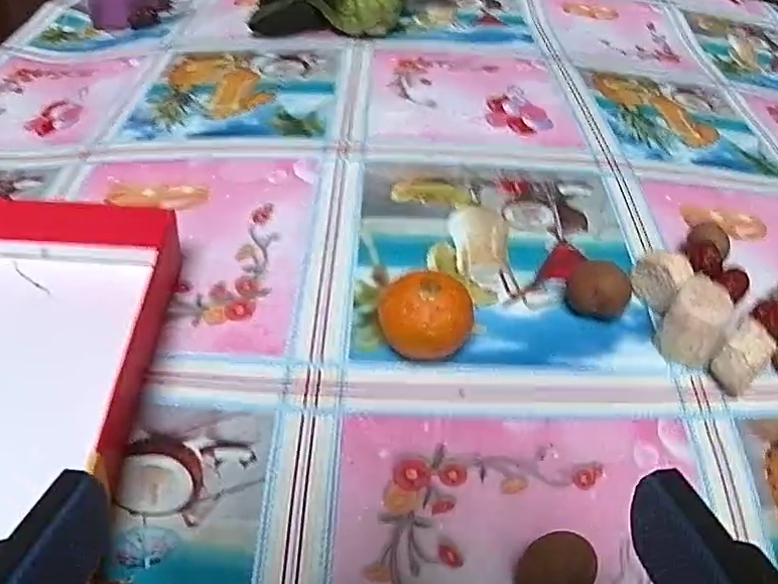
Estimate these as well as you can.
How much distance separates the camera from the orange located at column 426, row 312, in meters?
0.200m
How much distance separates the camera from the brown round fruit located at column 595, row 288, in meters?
0.216m
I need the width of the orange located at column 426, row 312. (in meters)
0.032m
